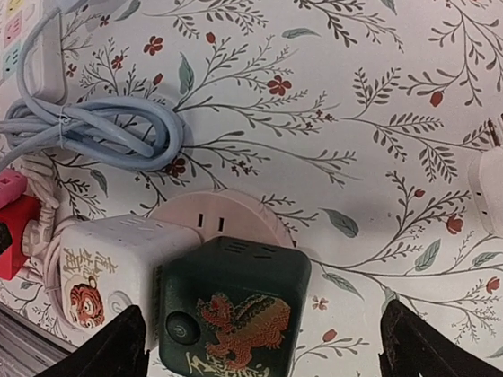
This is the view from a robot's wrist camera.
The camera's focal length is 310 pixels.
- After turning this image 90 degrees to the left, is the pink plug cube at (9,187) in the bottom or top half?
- Bottom
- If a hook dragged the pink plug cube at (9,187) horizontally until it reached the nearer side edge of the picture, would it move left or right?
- Left
